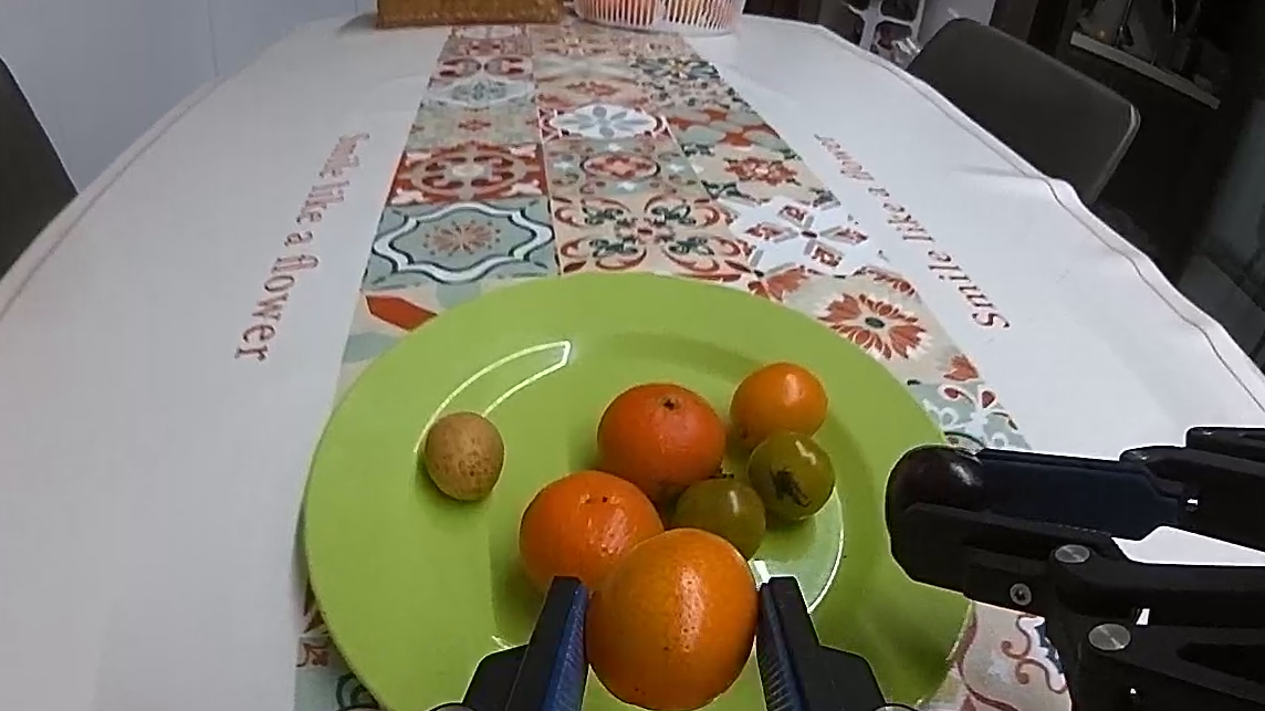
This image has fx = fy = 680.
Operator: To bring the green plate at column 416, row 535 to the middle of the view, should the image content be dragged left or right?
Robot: Right.
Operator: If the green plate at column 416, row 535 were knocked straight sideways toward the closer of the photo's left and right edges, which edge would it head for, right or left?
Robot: Left.
